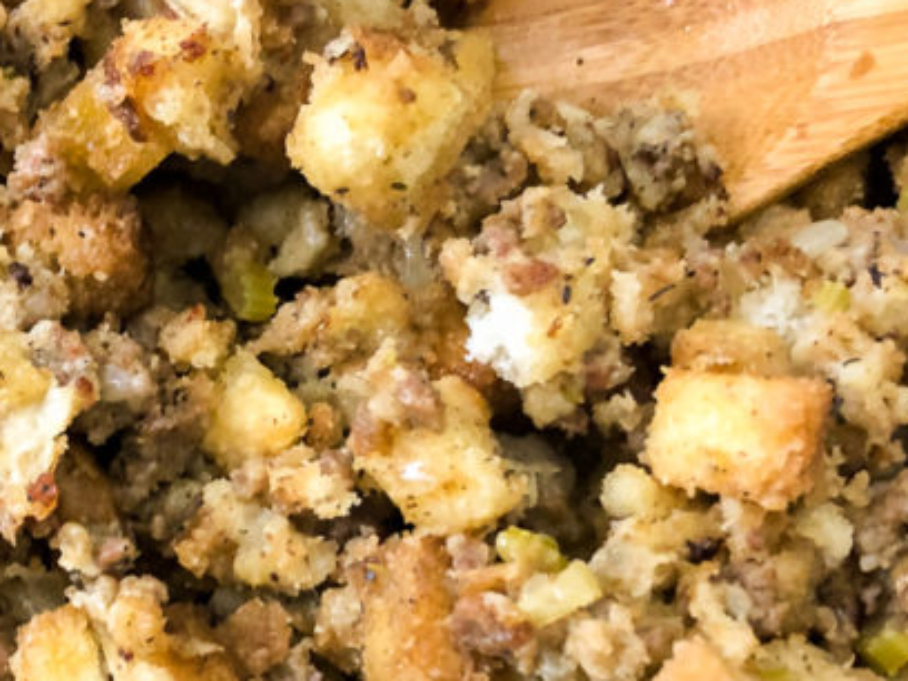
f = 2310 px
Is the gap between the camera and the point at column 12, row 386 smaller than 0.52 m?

Yes

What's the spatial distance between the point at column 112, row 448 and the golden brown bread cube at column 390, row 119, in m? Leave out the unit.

0.055

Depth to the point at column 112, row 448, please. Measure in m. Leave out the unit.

0.291

